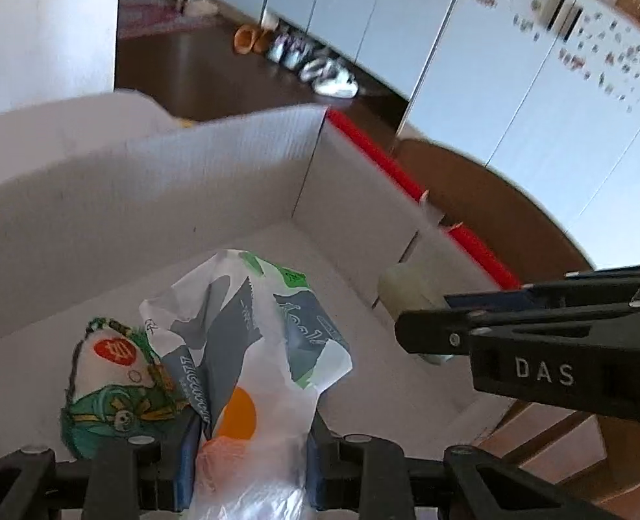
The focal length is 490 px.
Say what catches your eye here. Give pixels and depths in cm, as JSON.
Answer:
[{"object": "open white box", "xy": [124, 180], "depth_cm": 25.3}]

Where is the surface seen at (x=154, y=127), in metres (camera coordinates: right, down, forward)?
(-0.153, -0.129, 0.433)

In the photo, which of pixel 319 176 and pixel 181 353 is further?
pixel 319 176

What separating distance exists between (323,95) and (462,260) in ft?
6.647

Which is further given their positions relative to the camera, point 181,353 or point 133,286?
point 133,286

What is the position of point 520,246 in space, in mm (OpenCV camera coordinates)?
(214, -18, 487)

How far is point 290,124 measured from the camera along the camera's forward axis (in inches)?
11.91

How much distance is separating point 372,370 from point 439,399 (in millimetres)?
53

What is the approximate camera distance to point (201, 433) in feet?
0.413

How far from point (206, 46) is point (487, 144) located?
1.432 m

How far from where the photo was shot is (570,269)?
0.449 meters

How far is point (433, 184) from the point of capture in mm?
526

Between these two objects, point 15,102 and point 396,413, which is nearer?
point 396,413

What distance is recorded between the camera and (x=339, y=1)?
198.0 centimetres

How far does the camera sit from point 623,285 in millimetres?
162

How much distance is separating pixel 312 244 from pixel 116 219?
6.20 inches

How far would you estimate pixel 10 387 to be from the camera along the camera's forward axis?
0.229 m

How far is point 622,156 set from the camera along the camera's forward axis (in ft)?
4.589
